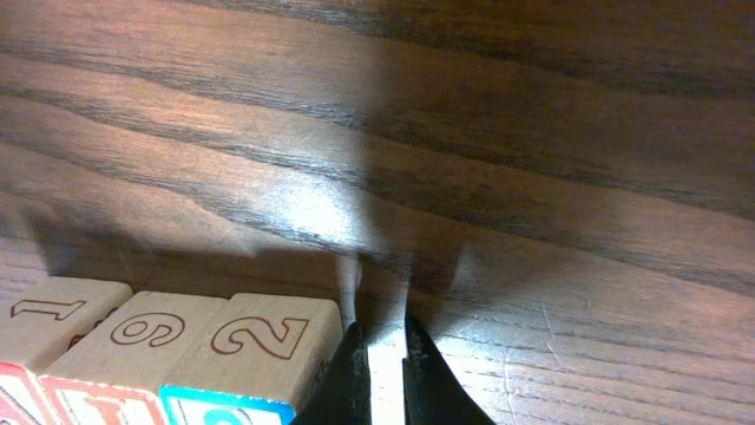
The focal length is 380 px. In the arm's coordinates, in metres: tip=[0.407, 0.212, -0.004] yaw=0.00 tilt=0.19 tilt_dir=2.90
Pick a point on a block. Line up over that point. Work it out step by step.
Block: pixel (242, 379)
Spot straight below the gripper: (375, 341)
Error right in the image ≈ -0.022 m
Error up in the image ≈ 0.010 m, after correcting for the viewing angle (in raw pixels, the point is below the landing spot)
Image right, in the arm's axes = (cos(yaw), sin(yaw)) = (cos(0.00), sin(0.00)) = (1.000, 0.000)
Image up, in the arm's axes = (-sin(yaw), cos(yaw)) = (0.000, 1.000)
Move = error right × image right + error up × image up = -0.022 × (1.000, 0.000) + 0.010 × (0.000, 1.000) = (-0.022, 0.010) m
New position = tip + move = (0.407, 0.212) + (-0.022, 0.010) = (0.385, 0.222) m
Distance to move = √((-0.022)² + 0.010²) = 0.024 m
Already lined up (within 0.02 m)? 0.024 ≥ 0.02, so no
